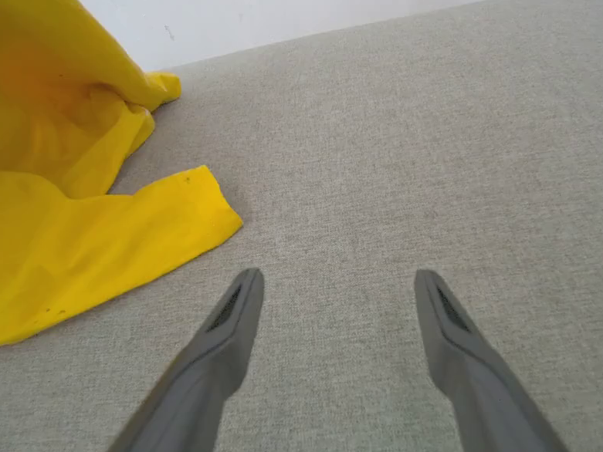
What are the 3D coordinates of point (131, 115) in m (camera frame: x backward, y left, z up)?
(-0.274, 0.116, 0.076)

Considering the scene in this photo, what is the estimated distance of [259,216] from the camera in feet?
0.69

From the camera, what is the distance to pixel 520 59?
10.24 inches

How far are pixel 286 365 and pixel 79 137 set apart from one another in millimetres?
209

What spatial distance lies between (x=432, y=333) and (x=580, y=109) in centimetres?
20.3

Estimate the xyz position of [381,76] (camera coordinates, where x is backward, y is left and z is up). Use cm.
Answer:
(-28.1, -5.9, 11.1)

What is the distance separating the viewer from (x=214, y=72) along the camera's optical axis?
0.37 meters

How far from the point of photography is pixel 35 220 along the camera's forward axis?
0.21 m

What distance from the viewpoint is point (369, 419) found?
0.457 ft

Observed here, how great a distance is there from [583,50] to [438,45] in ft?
0.35

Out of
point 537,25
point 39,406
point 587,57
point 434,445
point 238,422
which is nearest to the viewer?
point 434,445

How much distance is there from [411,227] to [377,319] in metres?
0.05

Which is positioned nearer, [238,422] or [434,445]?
[434,445]

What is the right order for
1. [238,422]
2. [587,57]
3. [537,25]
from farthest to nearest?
1. [537,25]
2. [587,57]
3. [238,422]

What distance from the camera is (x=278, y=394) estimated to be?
0.15m

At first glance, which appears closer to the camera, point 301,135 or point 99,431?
point 99,431

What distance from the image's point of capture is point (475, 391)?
2.75 inches

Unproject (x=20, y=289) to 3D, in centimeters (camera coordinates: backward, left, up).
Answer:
(-19.6, 13.6, -3.1)

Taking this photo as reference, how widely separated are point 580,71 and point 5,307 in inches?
14.09

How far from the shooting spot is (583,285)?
0.14 metres

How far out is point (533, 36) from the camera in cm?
28.1

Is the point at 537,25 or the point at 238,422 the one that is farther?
the point at 537,25

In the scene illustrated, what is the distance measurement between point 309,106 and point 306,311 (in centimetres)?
16.0
